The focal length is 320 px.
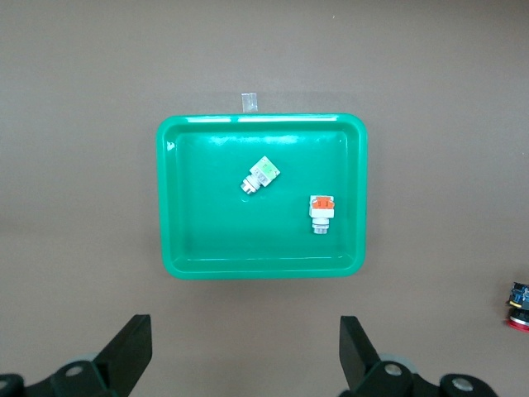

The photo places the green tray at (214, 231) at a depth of 0.543m.
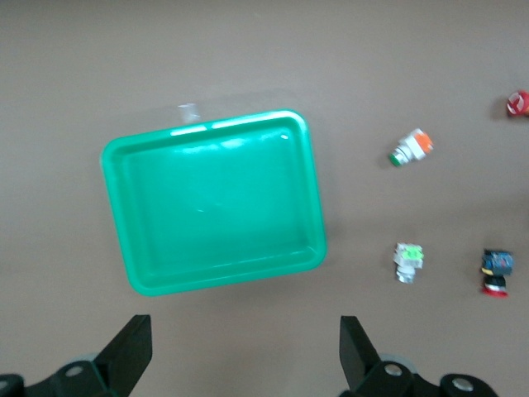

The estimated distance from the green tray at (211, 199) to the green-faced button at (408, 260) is 0.347m.
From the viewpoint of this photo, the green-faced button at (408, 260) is 0.535m away.
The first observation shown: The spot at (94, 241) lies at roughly 0.544m from the camera.
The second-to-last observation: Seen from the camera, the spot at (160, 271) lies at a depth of 0.552m.
